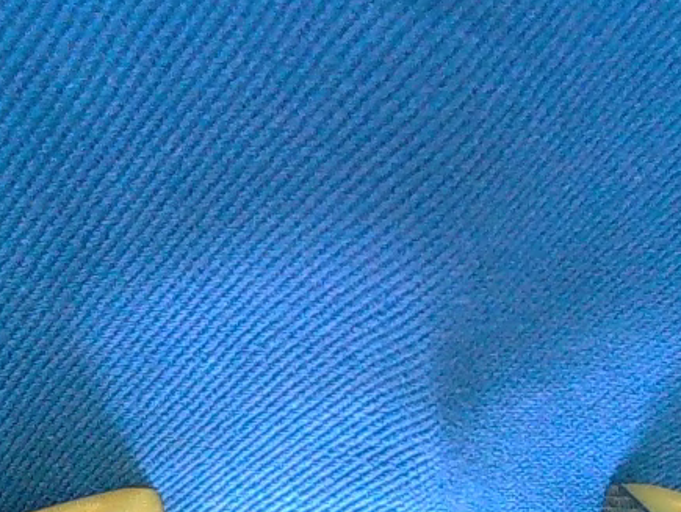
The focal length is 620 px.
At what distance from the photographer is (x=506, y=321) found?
0.251 feet

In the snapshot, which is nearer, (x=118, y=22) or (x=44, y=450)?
(x=118, y=22)

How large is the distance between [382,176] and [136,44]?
1.13 inches

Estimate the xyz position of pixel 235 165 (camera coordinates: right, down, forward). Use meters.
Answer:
(-0.012, -0.010, 0.070)

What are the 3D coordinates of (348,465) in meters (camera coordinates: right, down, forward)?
(0.001, 0.030, 0.086)

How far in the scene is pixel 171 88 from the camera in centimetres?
6.7

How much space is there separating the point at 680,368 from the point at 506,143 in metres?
0.04

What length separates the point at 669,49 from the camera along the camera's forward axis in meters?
0.06

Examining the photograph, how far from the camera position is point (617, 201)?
0.232 feet

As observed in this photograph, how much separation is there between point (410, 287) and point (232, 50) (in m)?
0.03

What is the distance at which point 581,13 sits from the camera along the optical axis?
0.206 feet

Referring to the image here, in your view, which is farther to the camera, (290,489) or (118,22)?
(290,489)

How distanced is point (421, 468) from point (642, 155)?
5.1cm

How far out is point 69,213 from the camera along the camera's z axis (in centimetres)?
7.3

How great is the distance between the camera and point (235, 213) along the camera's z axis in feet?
0.24

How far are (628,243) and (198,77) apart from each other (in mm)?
53

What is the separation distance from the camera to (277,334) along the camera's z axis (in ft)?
0.26

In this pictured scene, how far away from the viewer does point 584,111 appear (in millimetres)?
67

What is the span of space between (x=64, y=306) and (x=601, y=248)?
0.218 ft

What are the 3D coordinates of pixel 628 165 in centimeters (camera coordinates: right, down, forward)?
(3.3, -1.0, 6.9)
